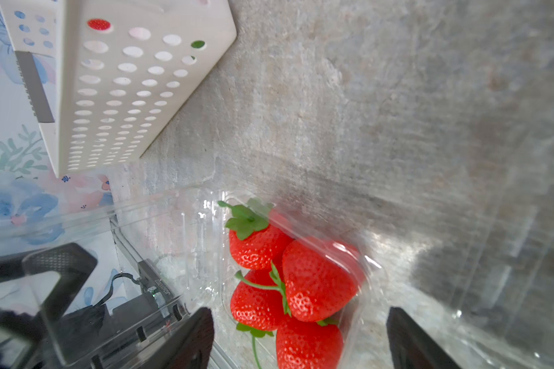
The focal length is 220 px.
Centering the claw on the white perforated basket near 140,45 means moving it 8.9cm to the left and 10.0cm up.
Centering the claw on the strawberry near 310,344 means moving it 0.3cm to the right and 3.4cm down.
The forward offset of the strawberry near 310,344 from the gripper's fingertips along the gripper's axis is 1.1cm.
